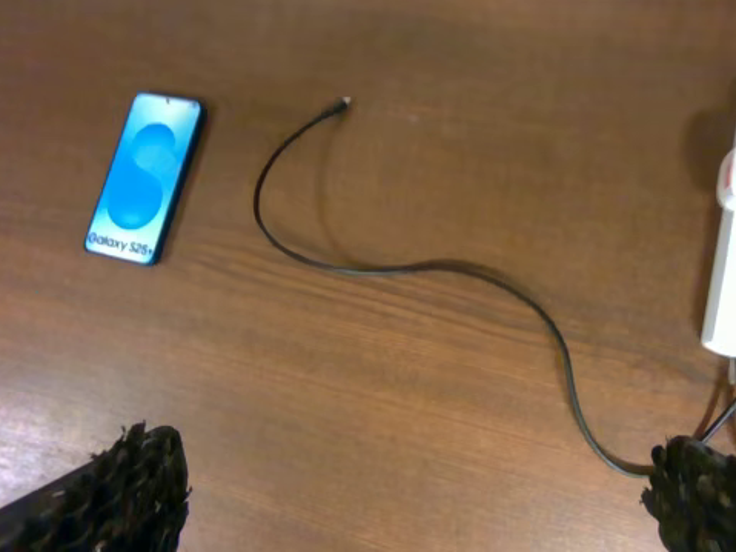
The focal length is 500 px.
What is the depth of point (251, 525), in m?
0.39
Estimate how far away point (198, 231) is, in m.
0.45
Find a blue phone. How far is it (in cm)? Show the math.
Position in the image: (143, 183)
Edge pixels: (118, 257), (172, 97)
Span in pixels = √((172 - 118)² + (257 - 97)²) = 169 px
Real span ≈ 15.7 cm
Distance from the camera = focal length · real span / span in pixels = 500 · 15.7 / 169 = 46.4 cm
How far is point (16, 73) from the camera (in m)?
0.51
